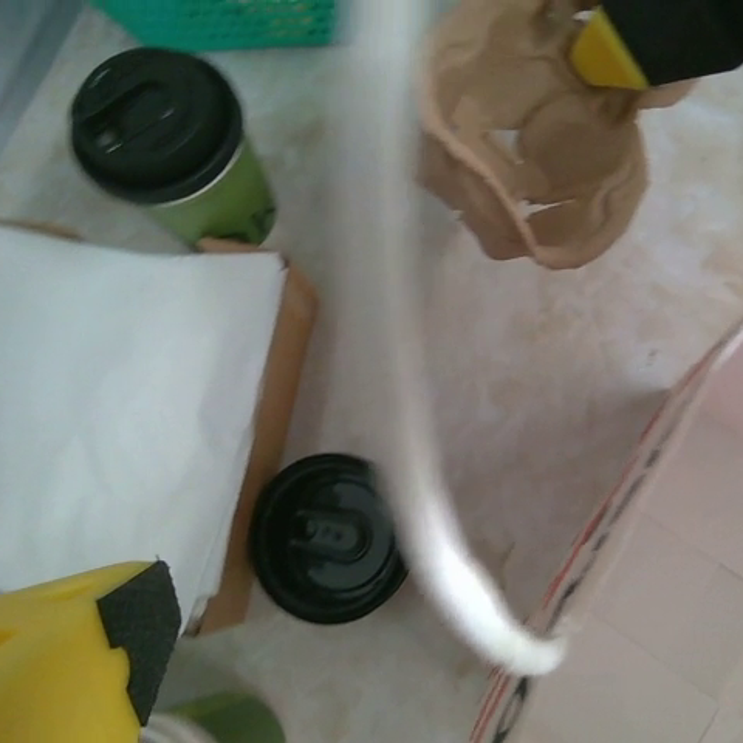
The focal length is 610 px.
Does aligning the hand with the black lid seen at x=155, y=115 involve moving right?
nope
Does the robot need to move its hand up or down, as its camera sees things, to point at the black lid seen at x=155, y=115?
up
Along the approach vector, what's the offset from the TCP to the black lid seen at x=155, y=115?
25.5 cm
